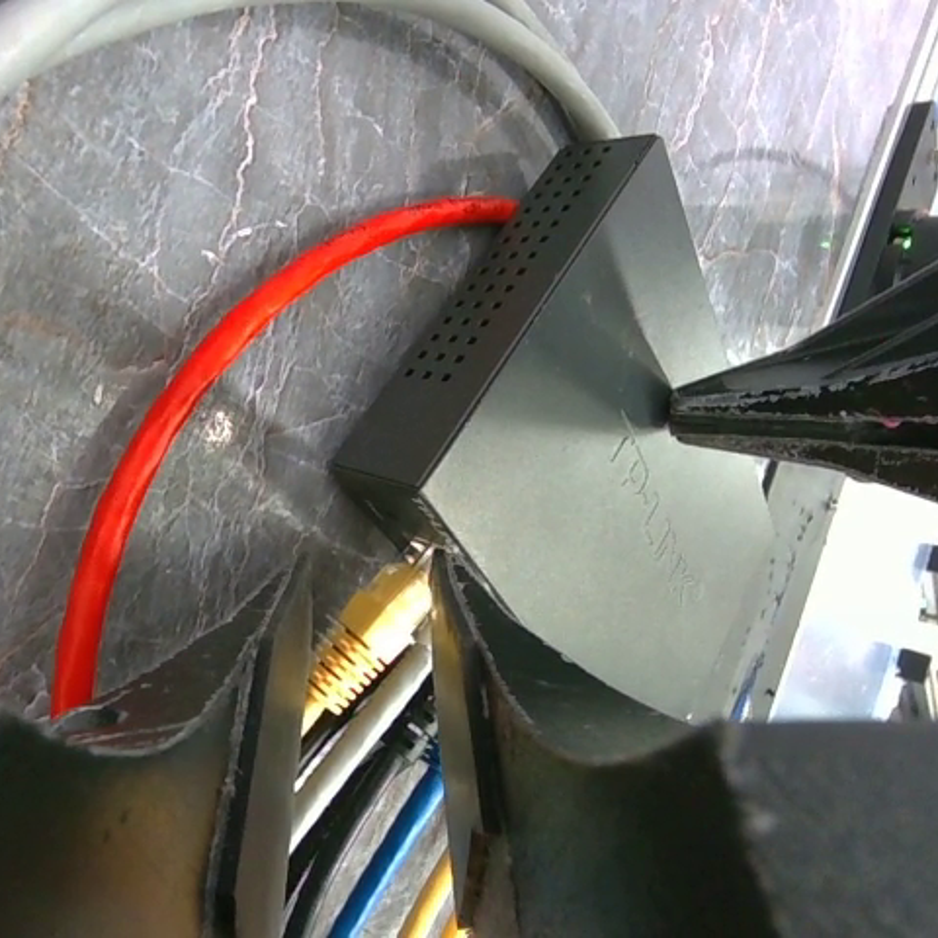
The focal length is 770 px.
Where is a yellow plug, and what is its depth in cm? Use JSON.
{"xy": [378, 624], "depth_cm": 15.1}
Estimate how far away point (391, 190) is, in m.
0.15
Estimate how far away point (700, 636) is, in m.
0.24
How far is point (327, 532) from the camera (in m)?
0.16
